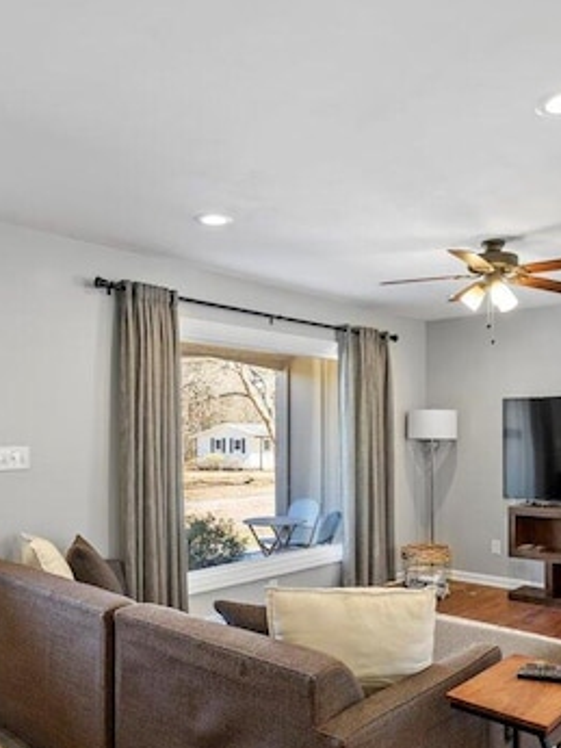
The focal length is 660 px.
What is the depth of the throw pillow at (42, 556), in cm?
307.0
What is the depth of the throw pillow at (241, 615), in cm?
251.4
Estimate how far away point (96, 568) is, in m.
3.104
